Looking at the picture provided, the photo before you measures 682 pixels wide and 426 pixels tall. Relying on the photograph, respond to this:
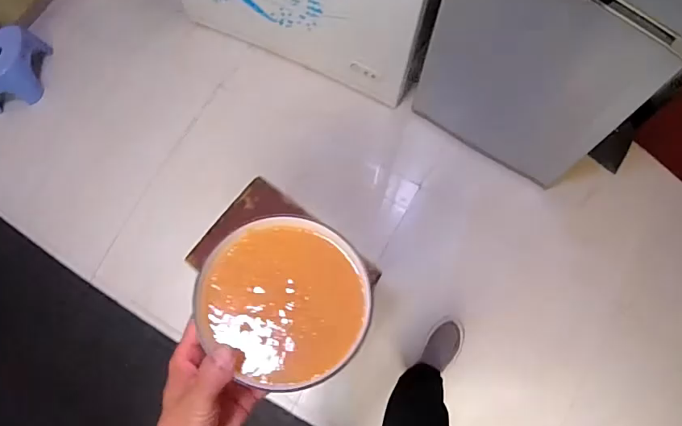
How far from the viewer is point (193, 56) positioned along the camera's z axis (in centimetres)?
181.1

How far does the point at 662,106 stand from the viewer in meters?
1.444

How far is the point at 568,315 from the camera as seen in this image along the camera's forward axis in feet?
4.767

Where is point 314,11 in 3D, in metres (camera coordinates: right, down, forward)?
(-0.076, -0.619, 1.417)

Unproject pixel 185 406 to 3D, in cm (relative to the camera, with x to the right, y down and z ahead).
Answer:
(-12.6, 15.2, 36.1)

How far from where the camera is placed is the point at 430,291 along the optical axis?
149.0 cm

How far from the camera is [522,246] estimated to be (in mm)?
1558

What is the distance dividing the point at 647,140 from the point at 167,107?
1.819 meters

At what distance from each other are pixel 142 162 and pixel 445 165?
3.559 feet

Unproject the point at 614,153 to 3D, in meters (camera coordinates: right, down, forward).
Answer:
(0.997, -0.258, 1.625)

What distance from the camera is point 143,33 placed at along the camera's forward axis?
6.028ft

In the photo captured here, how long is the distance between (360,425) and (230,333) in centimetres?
110.4

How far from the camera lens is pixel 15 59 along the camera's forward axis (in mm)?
1596

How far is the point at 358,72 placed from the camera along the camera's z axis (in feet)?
5.183

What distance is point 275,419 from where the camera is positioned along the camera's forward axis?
141.4 centimetres
